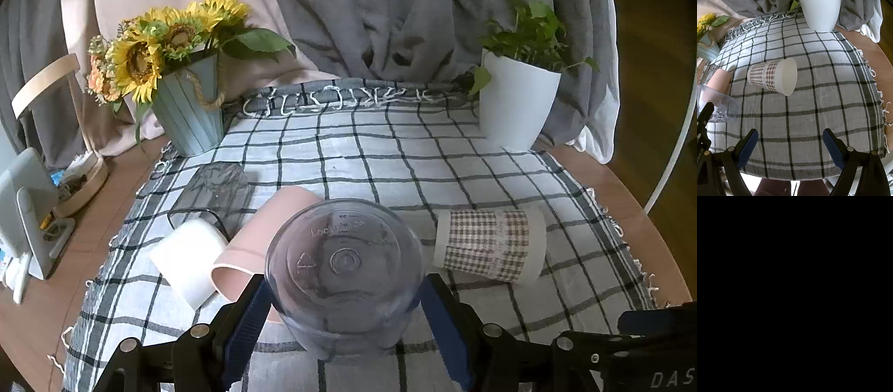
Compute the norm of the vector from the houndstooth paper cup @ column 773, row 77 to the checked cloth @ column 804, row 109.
8 centimetres
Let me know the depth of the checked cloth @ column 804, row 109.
18 centimetres
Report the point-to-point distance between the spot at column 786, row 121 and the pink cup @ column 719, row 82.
21 centimetres
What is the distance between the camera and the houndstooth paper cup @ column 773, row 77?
15 centimetres
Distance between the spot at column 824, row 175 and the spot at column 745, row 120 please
21 centimetres
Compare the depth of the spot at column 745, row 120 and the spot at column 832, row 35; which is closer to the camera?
The spot at column 745, row 120
